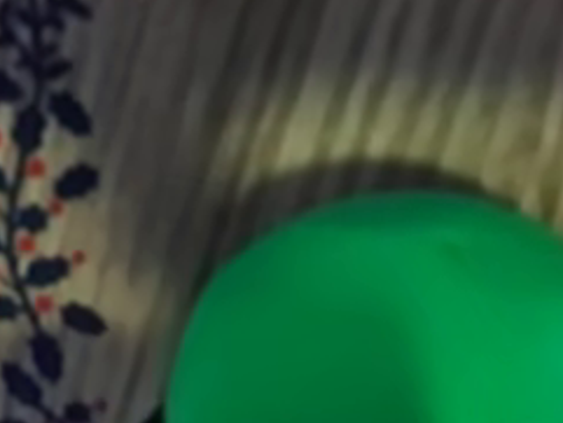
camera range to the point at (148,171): 14 cm.
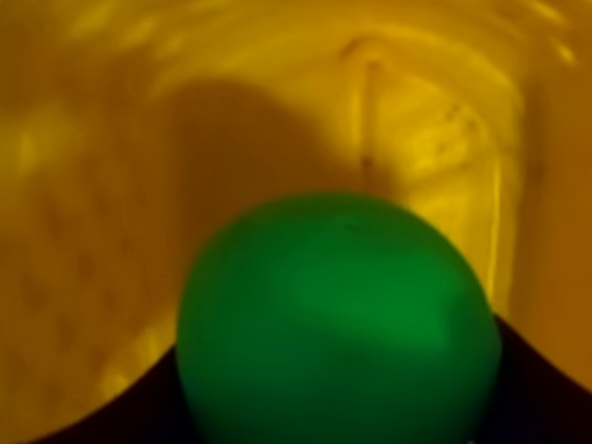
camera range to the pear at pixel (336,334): 10 cm.
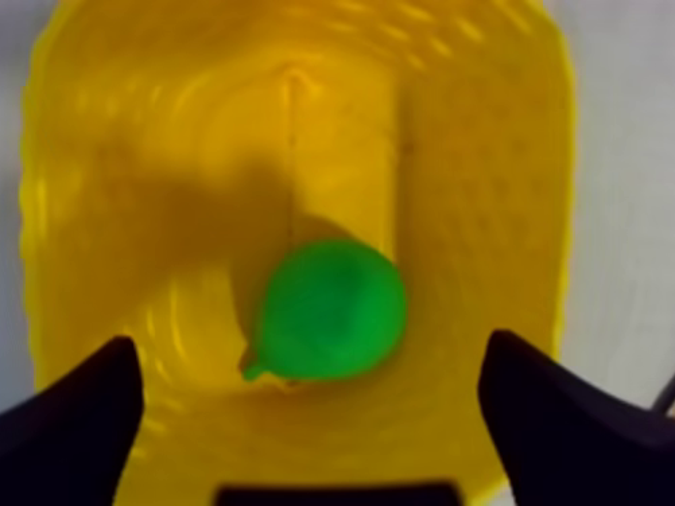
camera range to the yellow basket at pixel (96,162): 19 cm.
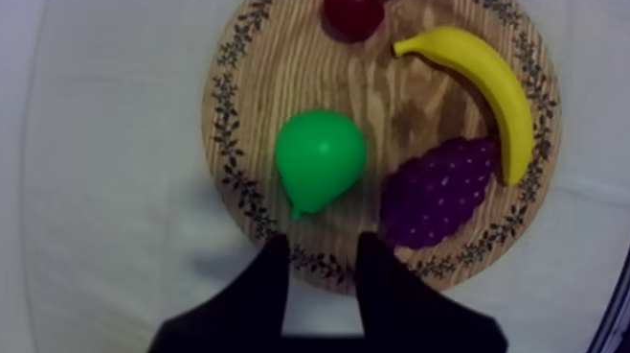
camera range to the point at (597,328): 32 cm.
